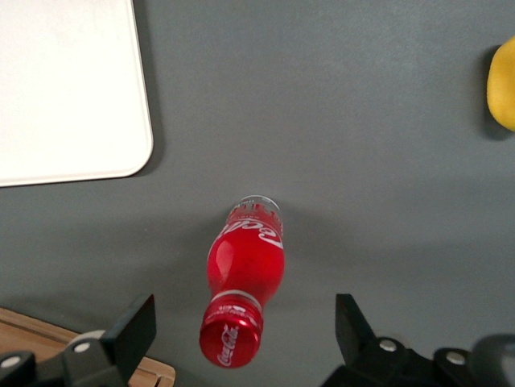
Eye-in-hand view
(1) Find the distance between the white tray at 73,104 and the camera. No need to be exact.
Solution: About 0.29 m
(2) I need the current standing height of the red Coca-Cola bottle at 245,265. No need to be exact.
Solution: About 0.18 m
